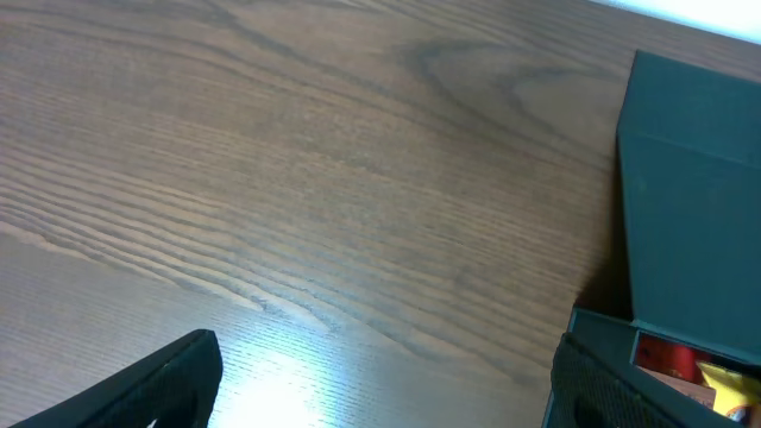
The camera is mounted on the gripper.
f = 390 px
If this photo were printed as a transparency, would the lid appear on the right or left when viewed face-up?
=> Right
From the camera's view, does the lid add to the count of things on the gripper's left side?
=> No
